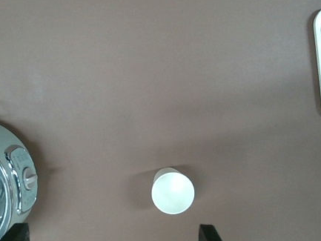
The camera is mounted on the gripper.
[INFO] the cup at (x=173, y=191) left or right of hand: Right.
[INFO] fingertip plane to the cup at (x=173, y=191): 344 millimeters.
